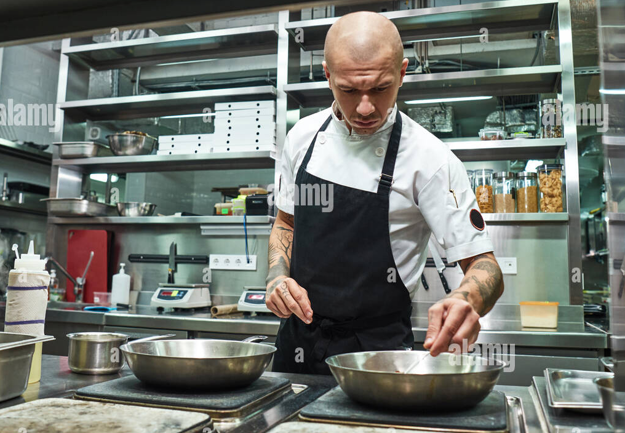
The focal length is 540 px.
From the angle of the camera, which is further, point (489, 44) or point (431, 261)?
point (489, 44)

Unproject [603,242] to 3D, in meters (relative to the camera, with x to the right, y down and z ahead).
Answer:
(3.24, 0.29, 6.13)

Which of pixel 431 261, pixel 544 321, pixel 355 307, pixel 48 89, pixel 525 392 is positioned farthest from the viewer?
pixel 48 89

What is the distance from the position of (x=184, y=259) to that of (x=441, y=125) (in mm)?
1963

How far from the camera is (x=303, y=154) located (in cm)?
180

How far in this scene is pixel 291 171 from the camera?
72.8 inches

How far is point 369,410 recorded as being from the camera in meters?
0.85

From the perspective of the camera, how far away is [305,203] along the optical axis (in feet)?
5.46

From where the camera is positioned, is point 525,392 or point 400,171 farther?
point 400,171

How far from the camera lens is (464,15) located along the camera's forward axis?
319 cm

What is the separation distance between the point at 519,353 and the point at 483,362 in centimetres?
173

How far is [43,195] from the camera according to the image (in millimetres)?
4994

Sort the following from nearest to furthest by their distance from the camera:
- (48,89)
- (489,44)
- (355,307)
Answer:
1. (355,307)
2. (489,44)
3. (48,89)

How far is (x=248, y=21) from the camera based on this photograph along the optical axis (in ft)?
14.9

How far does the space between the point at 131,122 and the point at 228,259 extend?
189cm

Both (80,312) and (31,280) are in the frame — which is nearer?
(31,280)

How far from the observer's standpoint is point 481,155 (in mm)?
3303

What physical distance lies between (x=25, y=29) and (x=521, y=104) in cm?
329

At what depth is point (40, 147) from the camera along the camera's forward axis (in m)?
4.91

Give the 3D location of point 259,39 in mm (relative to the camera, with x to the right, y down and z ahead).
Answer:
(-361, -1195, 3678)

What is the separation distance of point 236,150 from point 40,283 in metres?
2.44

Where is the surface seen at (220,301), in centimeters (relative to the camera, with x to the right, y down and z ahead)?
(-62, 57, 365)

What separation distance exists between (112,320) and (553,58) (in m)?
3.23
